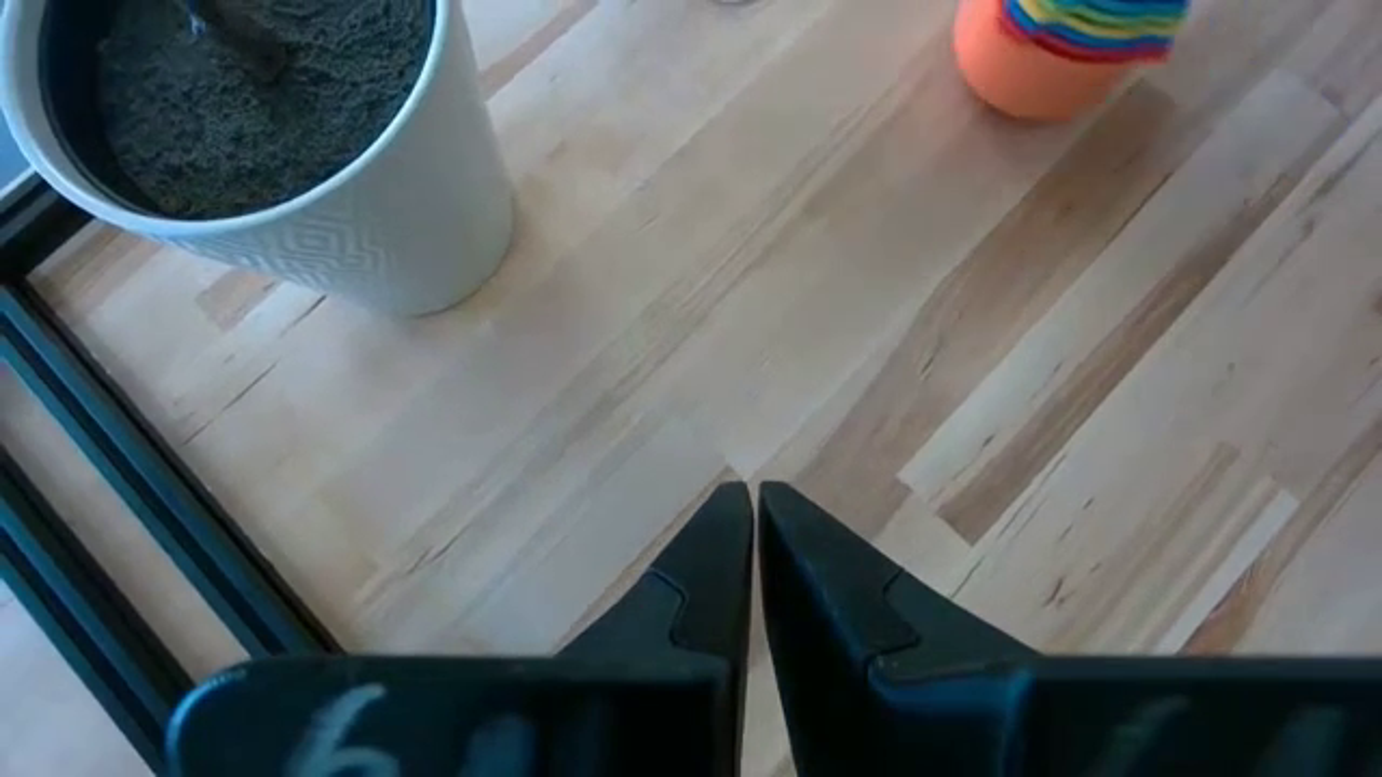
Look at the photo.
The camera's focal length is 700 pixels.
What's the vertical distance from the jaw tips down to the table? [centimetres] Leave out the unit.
19.9

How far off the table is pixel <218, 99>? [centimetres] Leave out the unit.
11.7

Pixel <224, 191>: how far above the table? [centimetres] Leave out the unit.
11.6

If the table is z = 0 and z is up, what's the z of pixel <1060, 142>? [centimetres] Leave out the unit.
0.0

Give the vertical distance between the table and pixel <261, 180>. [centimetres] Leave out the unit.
11.6

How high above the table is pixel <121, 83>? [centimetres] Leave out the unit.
11.7

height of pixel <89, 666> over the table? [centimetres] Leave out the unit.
1.6

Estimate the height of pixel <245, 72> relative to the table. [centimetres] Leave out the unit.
11.8

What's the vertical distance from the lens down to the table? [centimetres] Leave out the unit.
31.0

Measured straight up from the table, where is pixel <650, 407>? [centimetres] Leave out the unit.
0.0

